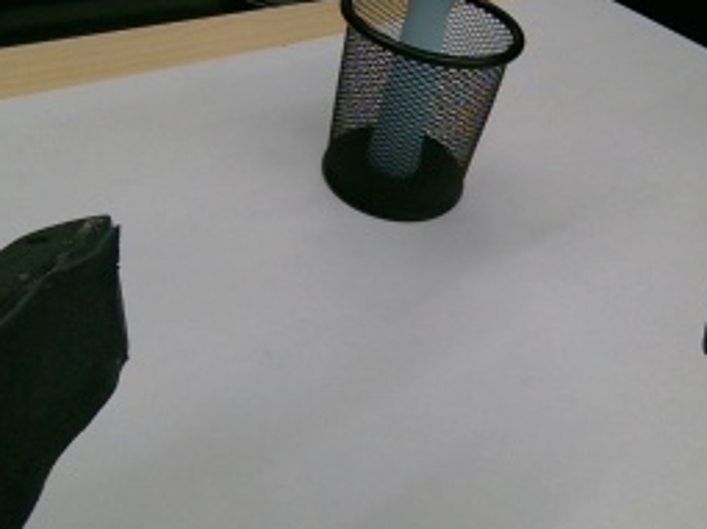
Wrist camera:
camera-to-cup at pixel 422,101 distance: 10.8 inches
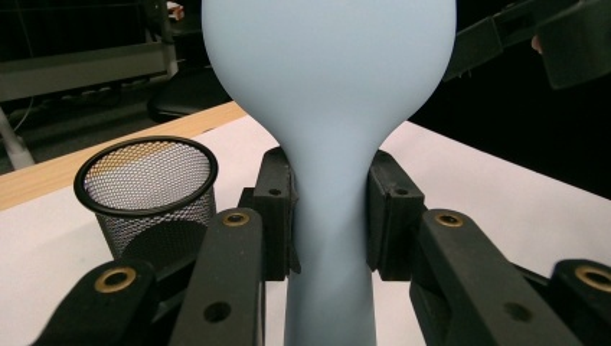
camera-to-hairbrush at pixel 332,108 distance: 3.2 inches
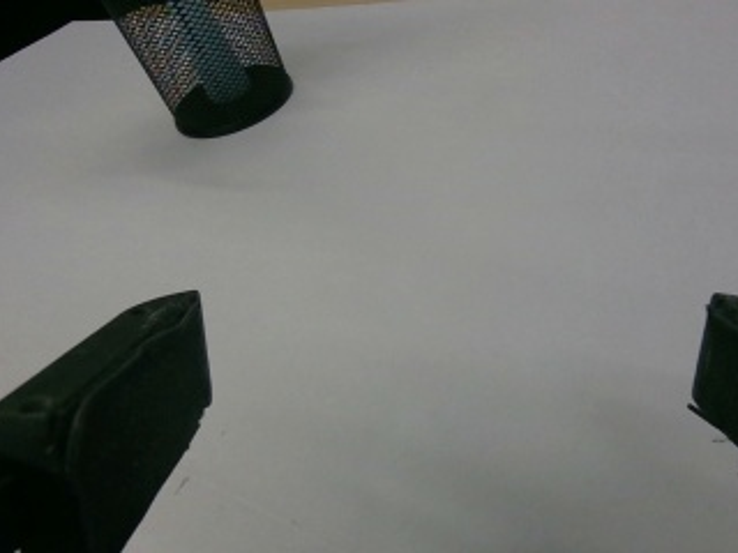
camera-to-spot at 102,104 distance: 16.0 inches
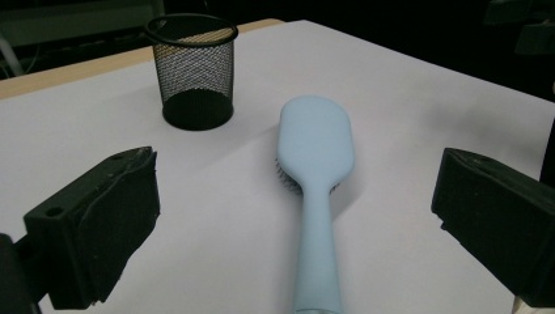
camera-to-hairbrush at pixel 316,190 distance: 8.9 inches
